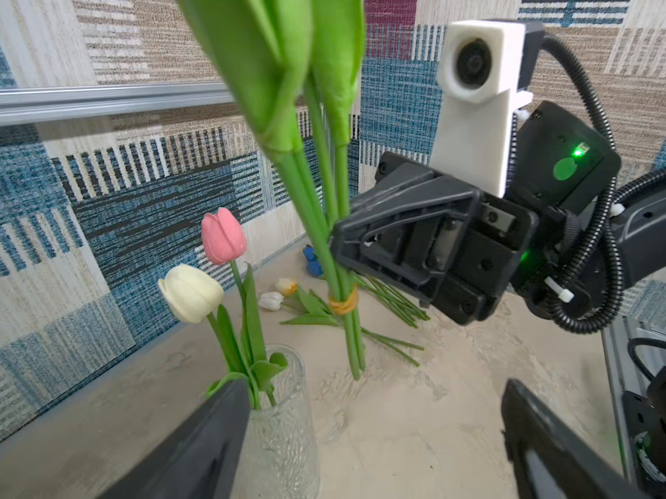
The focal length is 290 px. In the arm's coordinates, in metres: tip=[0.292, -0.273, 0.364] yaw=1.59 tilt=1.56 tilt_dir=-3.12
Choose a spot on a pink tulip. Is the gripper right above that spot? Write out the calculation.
Pink tulip: at (223, 241)
Where the gripper would land: below the picture
Error right in the picture ≈ -0.124 m
Error up in the picture ≈ 0.162 m
Picture right, in the arm's axes = (cos(yaw), sin(yaw)) = (cos(1.59), sin(1.59)) = (-0.019, 1.000)
Picture up, in the arm's axes = (-sin(yaw), cos(yaw)) = (-1.000, -0.019)
Move = error right × picture right + error up × picture up = -0.124 × (-0.019, 1.000) + 0.162 × (-1.000, -0.019) = (-0.160, -0.127) m
Goal = tip + move = (0.292, -0.273) + (-0.160, -0.127) = (0.132, -0.400) m
Distance to move = √((-0.160)² + (-0.127)²) = 0.204 m
Lined up (within 0.02 m)? 0.204 ≥ 0.02, so no
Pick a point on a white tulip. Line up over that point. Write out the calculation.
White tulip: at (191, 292)
Where the gripper would land: below the picture
Error right in the picture ≈ -0.132 m
Error up in the picture ≈ 0.118 m
Picture right, in the arm's axes = (cos(yaw), sin(yaw)) = (cos(1.59), sin(1.59)) = (-0.019, 1.000)
Picture up, in the arm's axes = (-sin(yaw), cos(yaw)) = (-1.000, -0.019)
Move = error right × picture right + error up × picture up = -0.132 × (-0.019, 1.000) + 0.118 × (-1.000, -0.019) = (-0.115, -0.134) m
Goal = tip + move = (0.292, -0.273) + (-0.115, -0.134) = (0.177, -0.407) m
Distance to move = √((-0.115)² + (-0.134)²) = 0.177 m
Already lined up (within 0.02 m)? 0.177 ≥ 0.02, so no
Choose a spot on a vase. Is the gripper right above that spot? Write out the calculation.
Vase: at (279, 458)
Where the gripper would land: below the picture
Error right in the picture ≈ -0.078 m
Error up in the picture ≈ 0.092 m
Picture right, in the arm's axes = (cos(yaw), sin(yaw)) = (cos(1.59), sin(1.59)) = (-0.019, 1.000)
Picture up, in the arm's axes = (-sin(yaw), cos(yaw)) = (-1.000, -0.019)
Move = error right × picture right + error up × picture up = -0.078 × (-0.019, 1.000) + 0.092 × (-1.000, -0.019) = (-0.091, -0.080) m
Goal = tip + move = (0.292, -0.273) + (-0.091, -0.080) = (0.201, -0.353) m
Distance to move = √((-0.091)² + (-0.080)²) = 0.121 m
Lined up (within 0.02 m)? 0.121 ≥ 0.02, so no
